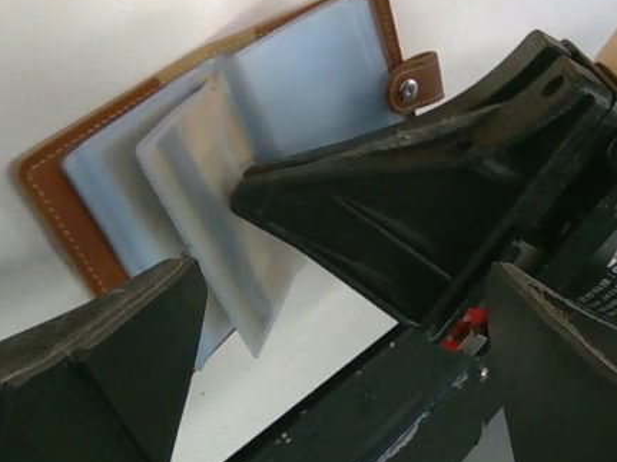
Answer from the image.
Operator: Range to the spot at pixel column 183, row 333, in cm? Roughly is fine. Tell me briefly.
Robot: Estimated at 14 cm.
Operator: Distance from the spot at pixel column 375, row 72 to the spot at pixel column 457, row 306, in cm? Roughly is fine. Answer in a sentence.
Robot: That's roughly 12 cm.
Operator: How long would a straight line from the spot at pixel column 380, row 399 to the spot at pixel column 275, row 126 be, in cm? Roughly is fine. Answer in a sentence.
Robot: That's roughly 18 cm.
Operator: Next: the spot at pixel column 380, row 399 or the spot at pixel column 244, row 365, which is closer to the camera? Tell me briefly.
Robot: Looks like the spot at pixel column 244, row 365.
Operator: Order the spot at pixel column 275, row 126 and the spot at pixel column 457, row 376 by distance to the camera: which is closest? Tell me briefly.
Robot: the spot at pixel column 275, row 126
Operator: I want to know how far the spot at pixel column 375, row 72 is from the camera. I need it in cm. Roughly is fine. Answer in a sentence.
Robot: That's 27 cm.
Operator: Please report the distance between the lens and the spot at pixel column 457, row 306. I need it in cm. Roughly is fine. Tell me briefly.
Robot: 20 cm or so.
Operator: How distant is the spot at pixel column 183, row 333 from the spot at pixel column 244, row 365, in cm? Roughly is fine. Tell me briefly.
Robot: Around 14 cm.
